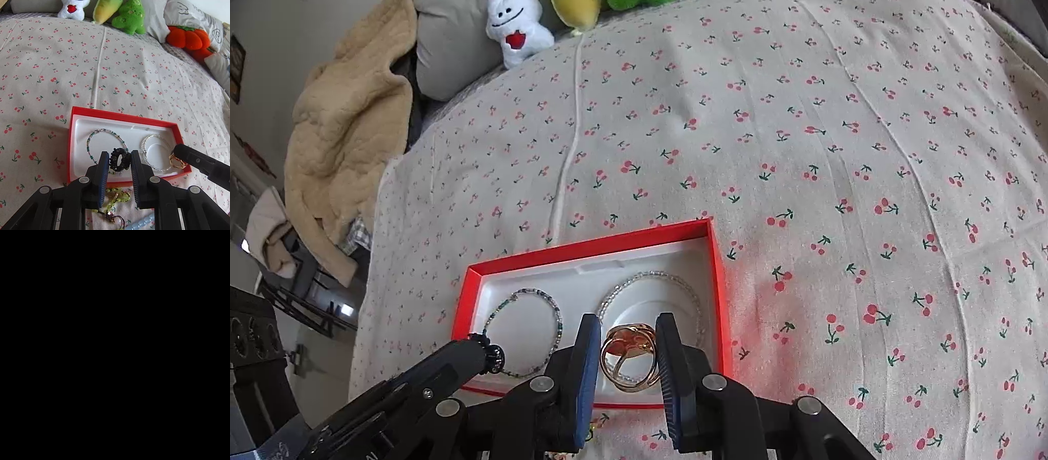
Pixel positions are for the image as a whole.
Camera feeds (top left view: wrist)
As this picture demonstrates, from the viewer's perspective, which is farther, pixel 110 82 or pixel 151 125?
pixel 110 82

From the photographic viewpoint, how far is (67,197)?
6.1 cm

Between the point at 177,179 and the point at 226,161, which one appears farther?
the point at 226,161

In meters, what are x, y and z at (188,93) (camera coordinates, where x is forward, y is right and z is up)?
(0.406, 0.260, 0.077)

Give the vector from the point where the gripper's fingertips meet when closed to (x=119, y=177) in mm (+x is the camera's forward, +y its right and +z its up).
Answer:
(10, -1, -33)

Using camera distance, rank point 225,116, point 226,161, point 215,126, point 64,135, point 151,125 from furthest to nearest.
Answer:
1. point 225,116
2. point 215,126
3. point 226,161
4. point 151,125
5. point 64,135

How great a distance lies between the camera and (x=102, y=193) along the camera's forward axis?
7.4 centimetres

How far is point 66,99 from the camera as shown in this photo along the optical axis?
0.724 feet

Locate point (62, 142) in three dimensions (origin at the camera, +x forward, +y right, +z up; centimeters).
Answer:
(18.0, -7.8, -4.0)

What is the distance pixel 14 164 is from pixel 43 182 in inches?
1.95

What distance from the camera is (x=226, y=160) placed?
0.28 m

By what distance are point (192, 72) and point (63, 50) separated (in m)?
0.50

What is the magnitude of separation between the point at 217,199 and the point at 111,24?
0.75 m

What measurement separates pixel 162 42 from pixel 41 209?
2.968 feet

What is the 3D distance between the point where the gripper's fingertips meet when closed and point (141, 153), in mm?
63

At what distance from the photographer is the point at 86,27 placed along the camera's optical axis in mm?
340

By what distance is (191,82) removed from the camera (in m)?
0.44

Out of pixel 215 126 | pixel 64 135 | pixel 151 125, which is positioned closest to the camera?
pixel 64 135

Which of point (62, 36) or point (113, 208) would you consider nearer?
point (113, 208)

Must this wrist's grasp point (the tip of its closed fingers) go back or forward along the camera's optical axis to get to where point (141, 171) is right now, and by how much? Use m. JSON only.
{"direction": "back", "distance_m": 0.044}

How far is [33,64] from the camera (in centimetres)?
23.6

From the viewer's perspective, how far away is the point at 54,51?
278 mm

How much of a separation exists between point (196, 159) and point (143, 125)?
103mm

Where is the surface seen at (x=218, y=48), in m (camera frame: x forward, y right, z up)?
(0.735, 0.873, 0.579)

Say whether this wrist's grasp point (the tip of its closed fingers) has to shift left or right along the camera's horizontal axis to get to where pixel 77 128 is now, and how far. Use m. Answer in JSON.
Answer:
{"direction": "left", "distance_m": 0.053}

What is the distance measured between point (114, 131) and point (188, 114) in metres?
0.27

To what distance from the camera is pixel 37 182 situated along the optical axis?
0.431 feet
